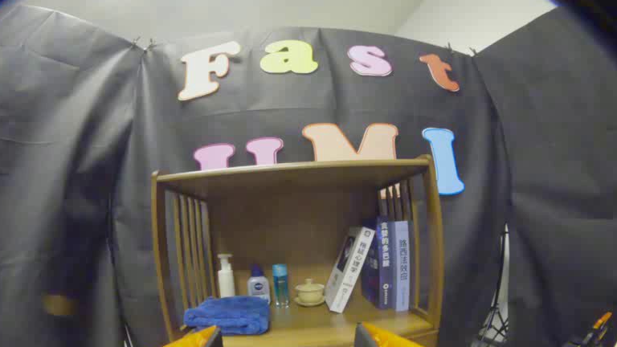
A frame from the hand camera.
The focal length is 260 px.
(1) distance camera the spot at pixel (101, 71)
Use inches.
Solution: 28.9
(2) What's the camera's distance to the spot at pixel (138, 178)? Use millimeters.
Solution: 793
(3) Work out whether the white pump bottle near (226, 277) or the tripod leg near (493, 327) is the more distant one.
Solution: tripod leg
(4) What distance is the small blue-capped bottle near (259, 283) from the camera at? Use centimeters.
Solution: 65.6
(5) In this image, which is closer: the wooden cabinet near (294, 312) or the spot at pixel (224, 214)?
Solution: wooden cabinet near (294, 312)
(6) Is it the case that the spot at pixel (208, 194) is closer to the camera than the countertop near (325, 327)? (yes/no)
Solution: No
